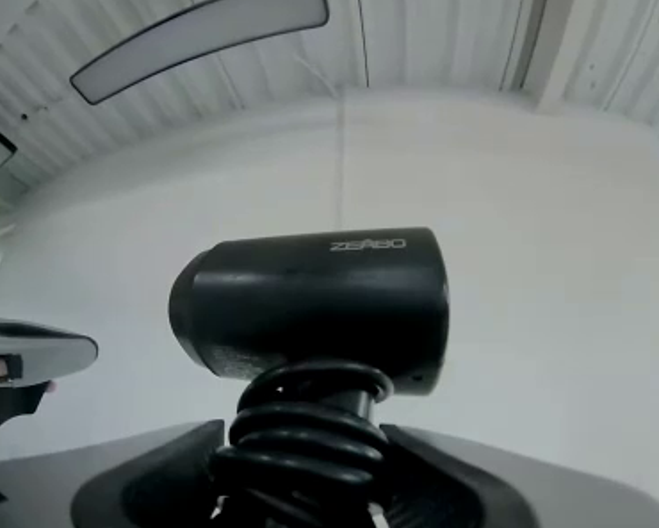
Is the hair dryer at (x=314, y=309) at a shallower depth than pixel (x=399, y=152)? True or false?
True.
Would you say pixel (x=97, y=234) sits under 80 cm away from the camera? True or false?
False.
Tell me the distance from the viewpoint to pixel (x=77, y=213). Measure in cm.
151.4
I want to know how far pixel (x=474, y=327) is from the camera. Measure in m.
0.769
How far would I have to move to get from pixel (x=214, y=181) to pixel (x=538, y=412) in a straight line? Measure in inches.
63.3
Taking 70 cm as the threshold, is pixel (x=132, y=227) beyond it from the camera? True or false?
True.
